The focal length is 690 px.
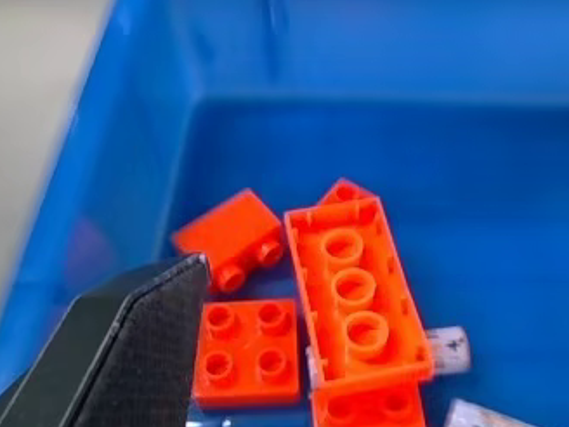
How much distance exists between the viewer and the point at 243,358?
0.650 feet

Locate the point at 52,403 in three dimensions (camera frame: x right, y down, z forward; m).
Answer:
(-0.021, 0.017, 0.064)

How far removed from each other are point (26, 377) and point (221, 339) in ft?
0.448

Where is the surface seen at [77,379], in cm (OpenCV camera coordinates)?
(-1.9, 1.6, 6.6)

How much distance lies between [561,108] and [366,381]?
0.145 m

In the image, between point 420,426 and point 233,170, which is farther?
point 233,170

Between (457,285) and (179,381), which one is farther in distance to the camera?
(457,285)

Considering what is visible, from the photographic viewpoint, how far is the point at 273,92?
0.270 m

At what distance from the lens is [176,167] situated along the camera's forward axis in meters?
0.251

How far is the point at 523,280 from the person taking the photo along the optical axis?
0.698ft

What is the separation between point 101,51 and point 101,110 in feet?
0.090

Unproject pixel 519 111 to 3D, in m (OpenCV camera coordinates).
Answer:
(0.092, -0.040, 0.262)

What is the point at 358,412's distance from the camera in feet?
0.617

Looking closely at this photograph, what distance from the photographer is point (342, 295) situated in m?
0.208

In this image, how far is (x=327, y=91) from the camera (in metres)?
0.268

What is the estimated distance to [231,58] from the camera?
0.261 meters

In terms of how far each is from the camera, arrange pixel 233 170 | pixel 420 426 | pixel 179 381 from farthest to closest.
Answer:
pixel 233 170
pixel 420 426
pixel 179 381

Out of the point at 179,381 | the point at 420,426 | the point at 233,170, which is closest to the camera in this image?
the point at 179,381

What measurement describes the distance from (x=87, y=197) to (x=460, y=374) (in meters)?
0.116

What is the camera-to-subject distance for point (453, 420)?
0.182 metres

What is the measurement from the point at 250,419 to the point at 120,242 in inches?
2.55

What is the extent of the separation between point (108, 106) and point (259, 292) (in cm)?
7.3
